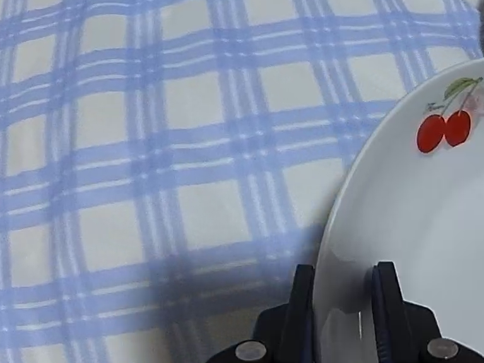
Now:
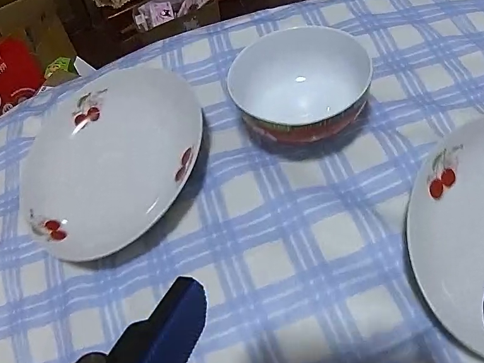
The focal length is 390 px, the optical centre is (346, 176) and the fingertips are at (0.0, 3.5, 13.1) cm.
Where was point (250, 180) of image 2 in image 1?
out of view
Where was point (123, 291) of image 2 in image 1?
[166, 0]
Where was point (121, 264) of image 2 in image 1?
out of view
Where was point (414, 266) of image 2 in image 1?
out of view
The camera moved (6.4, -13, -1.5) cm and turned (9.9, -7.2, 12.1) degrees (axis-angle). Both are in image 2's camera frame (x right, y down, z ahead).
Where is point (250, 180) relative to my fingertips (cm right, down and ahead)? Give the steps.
In image 1: out of view, so can't triangulate
Estimated depth ≈ 28.3 cm
Right of the camera = (x - centre x) · depth / focal length = (250 - 346) · 28.3 / 390 = -7.0 cm
Down from the camera = (y - centre y) · depth / focal length = (180 - 176) · 28.3 / 390 = 0.3 cm
Offset = (right, down, depth) - fingertips = (-7.0, 0.3, 28.3) - (0.0, 3.5, 13.1) = (-7.0, -3.2, 15.2) cm
Is that point where the fingertips would close? no
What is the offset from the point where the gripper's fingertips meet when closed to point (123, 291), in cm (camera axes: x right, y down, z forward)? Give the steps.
In image 1: (166, 0)
Lens distortion: too large to triangulate
Estimated depth ≈ 24.0 cm
Right of the camera ≈ -16.1 cm
Down from the camera ≈ 8.3 cm
Offset = (right, down, depth) - fingertips = (-16.1, 8.3, 24.0) - (0.0, 3.5, 13.1) = (-16.1, 4.8, 10.9) cm
Is that point where the fingertips would close? no
